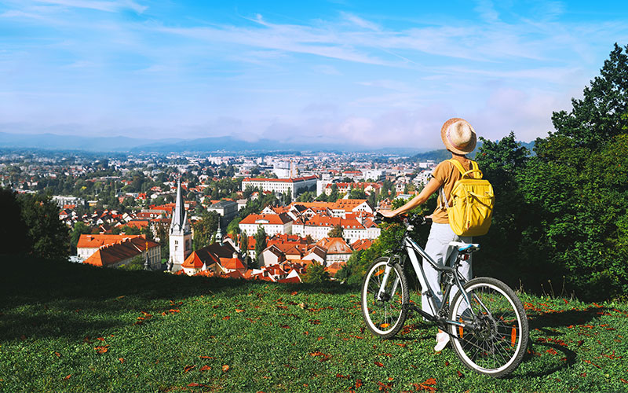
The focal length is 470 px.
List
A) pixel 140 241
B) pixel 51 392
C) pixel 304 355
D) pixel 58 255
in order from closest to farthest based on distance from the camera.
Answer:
pixel 51 392, pixel 304 355, pixel 58 255, pixel 140 241

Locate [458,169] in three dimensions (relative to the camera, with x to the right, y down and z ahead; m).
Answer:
(1.24, -0.23, 4.05)

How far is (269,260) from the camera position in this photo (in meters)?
55.3

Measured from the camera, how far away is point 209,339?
4.49 metres

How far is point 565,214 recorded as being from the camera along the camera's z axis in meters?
14.5

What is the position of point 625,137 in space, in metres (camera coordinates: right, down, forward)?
(11.58, -2.18, 17.50)

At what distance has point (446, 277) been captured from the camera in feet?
13.2

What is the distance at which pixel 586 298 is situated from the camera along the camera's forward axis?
1255 centimetres

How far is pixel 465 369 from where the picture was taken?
3.81m

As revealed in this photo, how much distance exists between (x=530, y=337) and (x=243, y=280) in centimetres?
491

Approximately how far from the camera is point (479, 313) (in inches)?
145

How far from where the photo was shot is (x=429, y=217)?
14.1 feet

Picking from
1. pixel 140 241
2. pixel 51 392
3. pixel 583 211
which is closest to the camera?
pixel 51 392

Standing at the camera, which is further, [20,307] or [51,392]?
[20,307]

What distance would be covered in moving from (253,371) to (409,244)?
5.87ft

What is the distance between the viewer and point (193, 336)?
14.9ft

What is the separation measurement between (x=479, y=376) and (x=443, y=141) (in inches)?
78.2

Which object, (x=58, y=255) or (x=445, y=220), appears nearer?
(x=445, y=220)

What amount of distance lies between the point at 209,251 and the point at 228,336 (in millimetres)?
42504

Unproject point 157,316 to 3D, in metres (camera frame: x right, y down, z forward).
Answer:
(-1.78, 1.36, 5.34)

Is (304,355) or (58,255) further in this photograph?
(58,255)

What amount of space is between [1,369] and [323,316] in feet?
9.99

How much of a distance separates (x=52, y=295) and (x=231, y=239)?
218 feet
